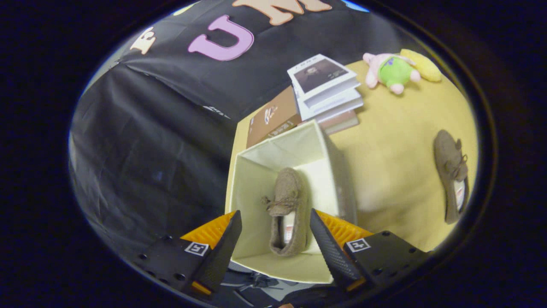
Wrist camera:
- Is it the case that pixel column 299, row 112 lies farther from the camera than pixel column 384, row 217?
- yes
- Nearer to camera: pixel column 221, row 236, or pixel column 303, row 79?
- pixel column 221, row 236
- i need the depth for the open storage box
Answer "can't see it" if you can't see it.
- 32 centimeters
